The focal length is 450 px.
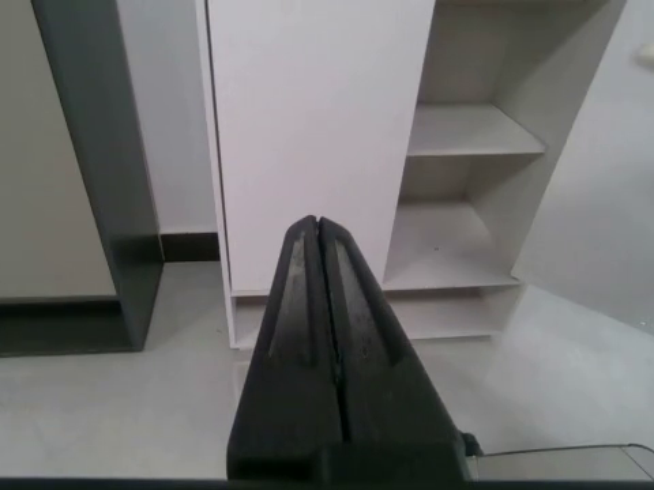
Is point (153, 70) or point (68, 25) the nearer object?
point (68, 25)

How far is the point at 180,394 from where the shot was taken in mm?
675

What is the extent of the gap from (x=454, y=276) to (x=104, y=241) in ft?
1.718

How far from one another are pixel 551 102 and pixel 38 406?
851mm

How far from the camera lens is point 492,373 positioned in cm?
77.0

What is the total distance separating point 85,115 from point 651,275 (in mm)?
744

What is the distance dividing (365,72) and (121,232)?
1.341 feet

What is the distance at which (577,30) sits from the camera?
1.916 ft

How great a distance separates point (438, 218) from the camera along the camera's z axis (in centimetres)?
83.2

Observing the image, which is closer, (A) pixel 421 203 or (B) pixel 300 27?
(B) pixel 300 27

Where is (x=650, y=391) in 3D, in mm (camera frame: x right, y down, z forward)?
(518, 237, 776)

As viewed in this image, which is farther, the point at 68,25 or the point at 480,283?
the point at 480,283

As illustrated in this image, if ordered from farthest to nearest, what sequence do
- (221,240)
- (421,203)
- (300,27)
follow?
(421,203) > (221,240) > (300,27)

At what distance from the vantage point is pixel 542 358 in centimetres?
80.3

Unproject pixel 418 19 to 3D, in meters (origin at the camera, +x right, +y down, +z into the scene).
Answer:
(0.095, -0.237, 0.487)

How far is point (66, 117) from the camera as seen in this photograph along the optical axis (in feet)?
1.558

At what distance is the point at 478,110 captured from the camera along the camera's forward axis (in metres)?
0.751

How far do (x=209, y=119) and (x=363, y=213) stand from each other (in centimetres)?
23.6

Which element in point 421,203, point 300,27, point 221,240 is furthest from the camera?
point 421,203

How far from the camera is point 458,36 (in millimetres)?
725

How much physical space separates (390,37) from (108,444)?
2.100 feet

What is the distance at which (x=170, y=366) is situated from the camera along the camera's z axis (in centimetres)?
71.1

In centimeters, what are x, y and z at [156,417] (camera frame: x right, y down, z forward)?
(-25.6, 25.7, 64.4)
